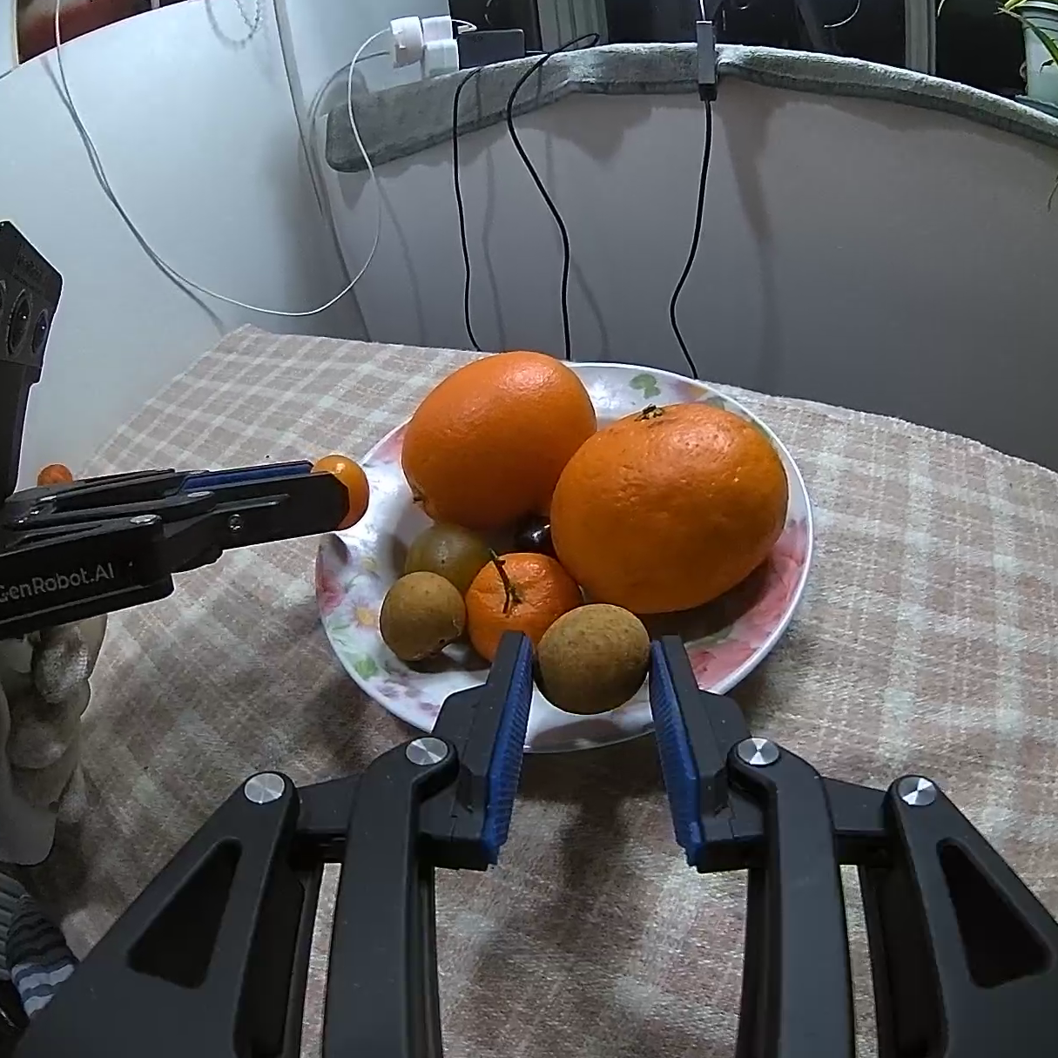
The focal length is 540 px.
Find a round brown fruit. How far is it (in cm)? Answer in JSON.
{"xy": [592, 657], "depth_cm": 11.2}
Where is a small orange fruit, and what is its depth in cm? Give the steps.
Location: (539, 590)
Endpoints: (471, 643), (557, 562)
Span in pixels = √((557 − 471)² + (643 − 562)²) = 118 px
Actual span ≈ 3.6 cm
Depth = focal length × actual span ÷ span in pixels = 540 × 3.6 ÷ 118 = 16.5 cm
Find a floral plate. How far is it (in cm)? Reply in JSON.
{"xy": [728, 634], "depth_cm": 15.1}
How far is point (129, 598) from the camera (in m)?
0.086
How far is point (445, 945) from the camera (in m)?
0.111
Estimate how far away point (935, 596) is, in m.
0.177
